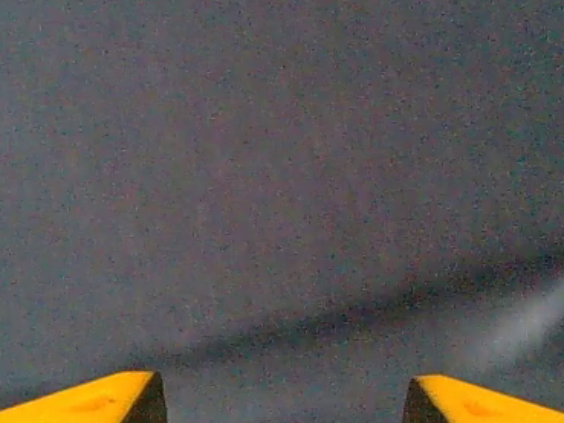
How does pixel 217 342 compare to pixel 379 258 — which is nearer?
pixel 379 258

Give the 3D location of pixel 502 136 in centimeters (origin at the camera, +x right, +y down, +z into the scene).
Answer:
(4.8, -1.6, 13.1)

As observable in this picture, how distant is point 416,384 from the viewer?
8.9 cm

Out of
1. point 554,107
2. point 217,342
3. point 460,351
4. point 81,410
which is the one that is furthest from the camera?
point 217,342

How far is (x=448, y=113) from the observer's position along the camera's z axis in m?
0.133

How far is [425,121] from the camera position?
0.136 m

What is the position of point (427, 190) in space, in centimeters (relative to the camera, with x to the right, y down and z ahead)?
(3.4, -0.5, 14.0)

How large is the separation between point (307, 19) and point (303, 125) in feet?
0.082

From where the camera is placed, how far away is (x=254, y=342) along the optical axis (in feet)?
0.541

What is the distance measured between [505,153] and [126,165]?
9.7 centimetres

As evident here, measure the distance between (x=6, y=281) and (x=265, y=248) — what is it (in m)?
0.089

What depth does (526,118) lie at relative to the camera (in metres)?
0.129

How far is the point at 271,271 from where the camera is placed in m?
0.158

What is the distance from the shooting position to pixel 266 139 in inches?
5.87

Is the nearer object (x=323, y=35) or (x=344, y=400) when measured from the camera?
(x=323, y=35)

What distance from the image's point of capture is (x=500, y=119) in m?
0.130

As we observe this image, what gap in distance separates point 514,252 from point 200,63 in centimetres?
8.8

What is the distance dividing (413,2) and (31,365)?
0.523 ft

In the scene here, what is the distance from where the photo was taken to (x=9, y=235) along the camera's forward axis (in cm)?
18.4

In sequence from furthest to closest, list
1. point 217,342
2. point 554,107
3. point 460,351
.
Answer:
point 217,342 > point 460,351 > point 554,107

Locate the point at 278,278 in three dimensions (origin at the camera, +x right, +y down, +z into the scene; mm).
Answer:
(-1, 17, 158)

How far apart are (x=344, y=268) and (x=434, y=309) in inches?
0.94

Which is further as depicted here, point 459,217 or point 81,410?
point 459,217
